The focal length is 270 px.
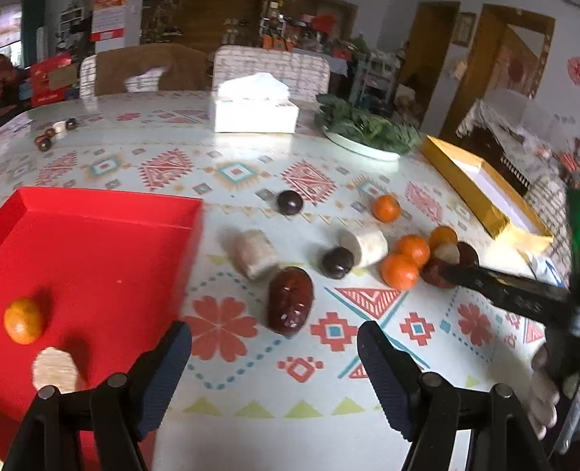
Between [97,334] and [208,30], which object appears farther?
[208,30]

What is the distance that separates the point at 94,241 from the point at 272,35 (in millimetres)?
2696

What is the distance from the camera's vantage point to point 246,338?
6.76 inches

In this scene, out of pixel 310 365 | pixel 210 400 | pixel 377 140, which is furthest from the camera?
pixel 377 140

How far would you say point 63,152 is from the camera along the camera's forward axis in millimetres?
309

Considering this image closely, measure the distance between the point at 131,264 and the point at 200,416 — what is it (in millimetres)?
129

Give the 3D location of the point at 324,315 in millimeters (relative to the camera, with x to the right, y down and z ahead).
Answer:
(27, 60, 198)

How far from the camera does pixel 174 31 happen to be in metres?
2.576

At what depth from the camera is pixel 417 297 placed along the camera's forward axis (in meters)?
0.230

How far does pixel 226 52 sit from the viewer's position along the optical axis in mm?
739

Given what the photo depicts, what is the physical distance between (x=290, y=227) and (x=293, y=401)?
0.163 metres

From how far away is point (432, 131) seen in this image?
2.599m

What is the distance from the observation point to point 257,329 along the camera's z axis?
17.9 cm

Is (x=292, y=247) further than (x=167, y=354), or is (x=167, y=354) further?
(x=292, y=247)

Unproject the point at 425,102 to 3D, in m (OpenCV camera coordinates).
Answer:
(1.689, -1.663, 2.759)

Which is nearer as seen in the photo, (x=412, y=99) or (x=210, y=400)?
(x=210, y=400)

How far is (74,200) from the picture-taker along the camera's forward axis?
0.200 metres

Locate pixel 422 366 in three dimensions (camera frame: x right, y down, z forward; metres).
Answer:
(0.106, 0.100, 0.176)

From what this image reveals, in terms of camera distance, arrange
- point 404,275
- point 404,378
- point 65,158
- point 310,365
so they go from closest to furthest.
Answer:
1. point 404,378
2. point 310,365
3. point 404,275
4. point 65,158

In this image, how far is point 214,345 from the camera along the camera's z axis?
0.533 feet

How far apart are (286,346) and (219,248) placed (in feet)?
0.335

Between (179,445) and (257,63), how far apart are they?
0.977 m

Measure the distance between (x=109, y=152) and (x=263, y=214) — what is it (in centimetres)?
26.1
